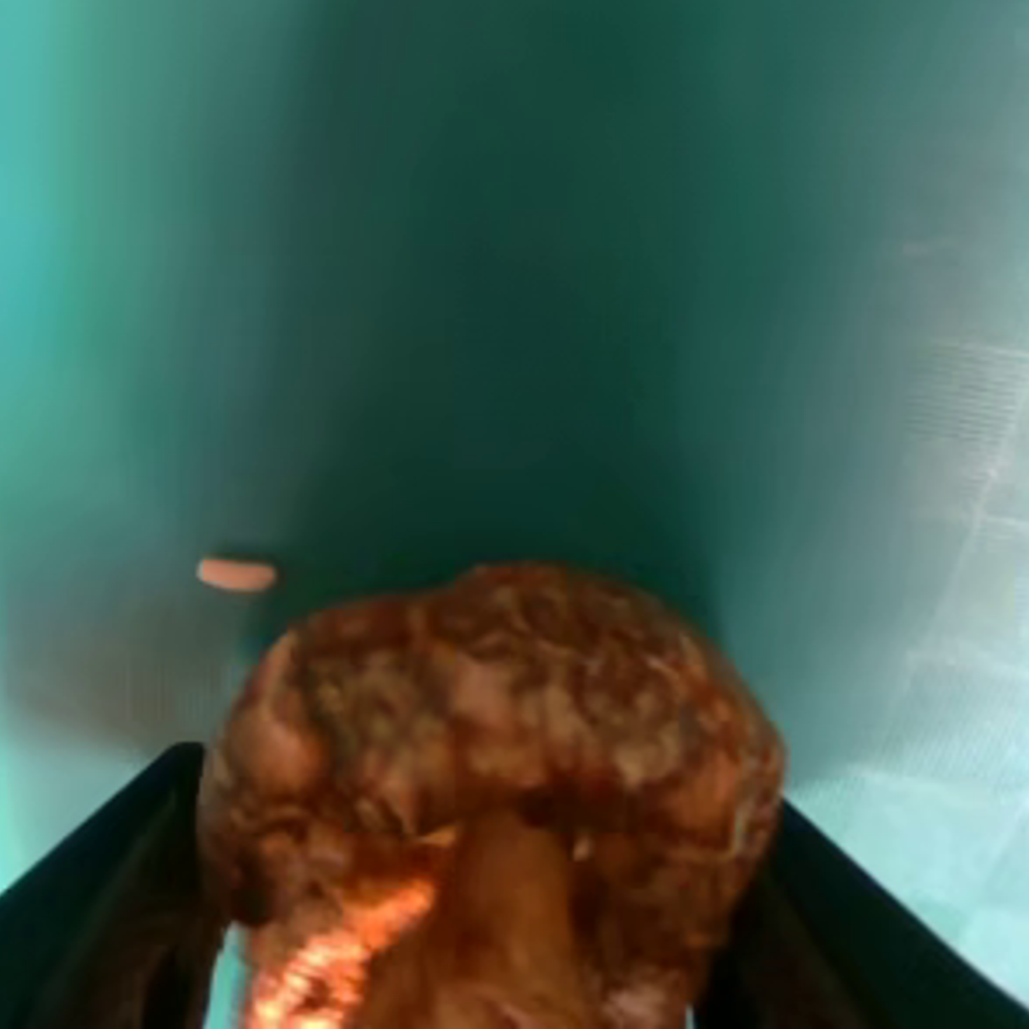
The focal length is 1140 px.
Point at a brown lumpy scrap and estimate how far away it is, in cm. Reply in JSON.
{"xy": [512, 691], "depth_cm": 7.3}
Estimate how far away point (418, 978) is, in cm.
6.9
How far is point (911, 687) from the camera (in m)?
0.088
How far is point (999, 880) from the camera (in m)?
0.095
